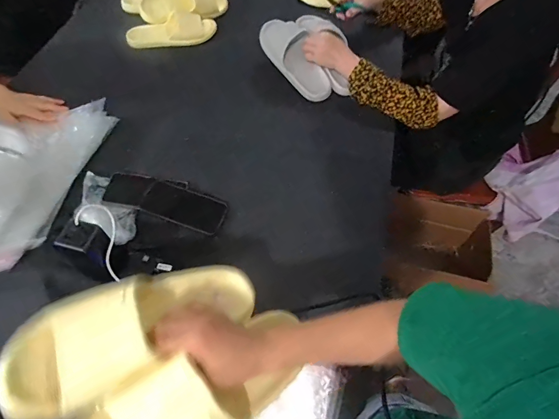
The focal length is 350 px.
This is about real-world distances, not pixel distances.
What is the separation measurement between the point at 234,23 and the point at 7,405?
3.398 ft

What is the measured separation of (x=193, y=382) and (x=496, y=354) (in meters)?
0.26

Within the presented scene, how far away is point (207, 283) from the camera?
44.6cm

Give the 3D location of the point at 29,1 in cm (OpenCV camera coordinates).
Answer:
(-86.3, -72.1, 121.9)

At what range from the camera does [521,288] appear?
1626 mm

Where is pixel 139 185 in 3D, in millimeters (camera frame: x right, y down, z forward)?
(-288, -48, 723)

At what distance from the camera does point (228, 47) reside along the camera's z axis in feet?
3.29

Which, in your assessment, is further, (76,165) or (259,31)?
(259,31)

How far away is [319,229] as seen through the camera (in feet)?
3.18

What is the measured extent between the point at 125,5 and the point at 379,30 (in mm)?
801

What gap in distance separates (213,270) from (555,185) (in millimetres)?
1121

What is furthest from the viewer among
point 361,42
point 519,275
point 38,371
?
point 519,275

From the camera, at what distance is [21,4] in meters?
1.21

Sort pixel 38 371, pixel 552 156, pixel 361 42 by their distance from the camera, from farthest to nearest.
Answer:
pixel 552 156 → pixel 361 42 → pixel 38 371

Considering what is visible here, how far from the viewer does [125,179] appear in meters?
0.73

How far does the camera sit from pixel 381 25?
1034 mm

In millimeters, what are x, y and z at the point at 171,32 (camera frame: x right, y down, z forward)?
(-311, -511, 1016)

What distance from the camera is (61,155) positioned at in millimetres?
784

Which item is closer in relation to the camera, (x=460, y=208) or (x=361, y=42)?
(x=361, y=42)

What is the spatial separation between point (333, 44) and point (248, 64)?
0.24m

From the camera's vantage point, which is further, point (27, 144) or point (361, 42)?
point (361, 42)

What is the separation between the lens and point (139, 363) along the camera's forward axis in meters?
0.34

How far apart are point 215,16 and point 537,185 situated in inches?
44.66
